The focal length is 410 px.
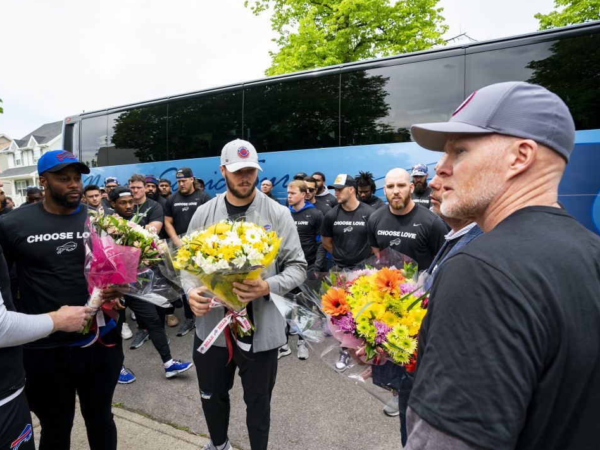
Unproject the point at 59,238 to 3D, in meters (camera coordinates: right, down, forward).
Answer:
(-1.65, 0.09, 2.83)

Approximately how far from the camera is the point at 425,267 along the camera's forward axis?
15.5 ft

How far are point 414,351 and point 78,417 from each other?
367 cm

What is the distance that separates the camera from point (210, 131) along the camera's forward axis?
1074 cm

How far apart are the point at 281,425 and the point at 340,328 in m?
2.24

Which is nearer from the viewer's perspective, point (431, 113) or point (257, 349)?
point (257, 349)

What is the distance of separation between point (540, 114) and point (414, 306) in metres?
1.06

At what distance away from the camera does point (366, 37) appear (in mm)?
16048

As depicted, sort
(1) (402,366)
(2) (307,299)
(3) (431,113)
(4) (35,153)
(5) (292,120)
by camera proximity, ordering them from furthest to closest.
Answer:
(4) (35,153) → (5) (292,120) → (3) (431,113) → (2) (307,299) → (1) (402,366)

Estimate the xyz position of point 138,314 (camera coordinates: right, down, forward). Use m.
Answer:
(-1.96, 1.09, 5.01)

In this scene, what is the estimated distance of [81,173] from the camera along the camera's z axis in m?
3.16

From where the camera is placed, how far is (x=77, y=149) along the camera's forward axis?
44.8 ft

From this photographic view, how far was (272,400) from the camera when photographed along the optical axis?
169 inches

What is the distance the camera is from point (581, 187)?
23.0 ft

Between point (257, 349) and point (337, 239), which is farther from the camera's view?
point (337, 239)

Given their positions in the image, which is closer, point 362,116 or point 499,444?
point 499,444

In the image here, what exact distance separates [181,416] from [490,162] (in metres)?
3.86

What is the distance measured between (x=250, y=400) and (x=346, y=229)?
333 centimetres

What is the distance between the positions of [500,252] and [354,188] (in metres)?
5.33

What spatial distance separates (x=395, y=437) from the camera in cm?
359

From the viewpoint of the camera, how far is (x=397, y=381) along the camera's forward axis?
85.8 inches

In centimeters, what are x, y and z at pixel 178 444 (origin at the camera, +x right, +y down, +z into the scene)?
(-104, 188, 354)

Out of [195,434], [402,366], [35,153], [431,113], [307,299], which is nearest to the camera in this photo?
[402,366]
